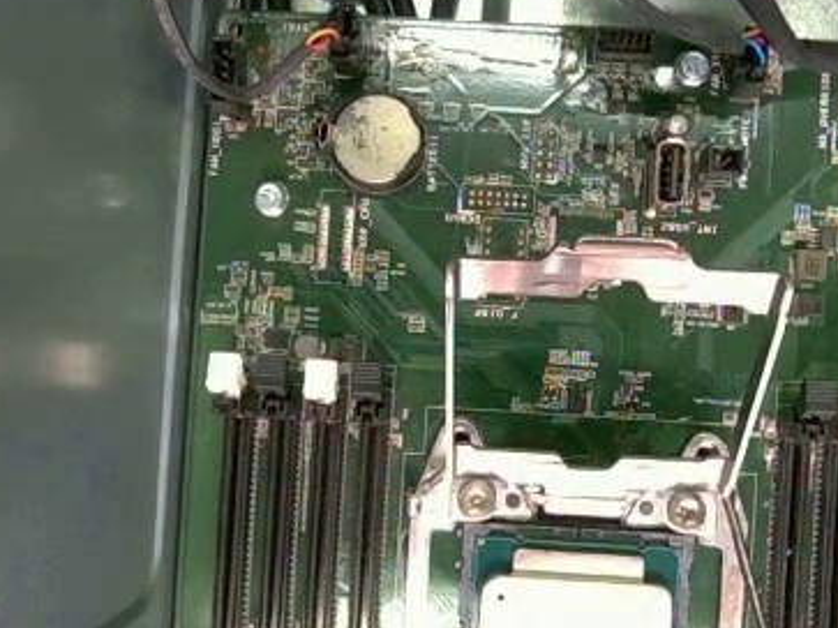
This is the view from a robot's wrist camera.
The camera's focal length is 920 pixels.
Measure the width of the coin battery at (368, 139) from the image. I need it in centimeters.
2.1 centimeters
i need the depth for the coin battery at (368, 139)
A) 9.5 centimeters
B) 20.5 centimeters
B
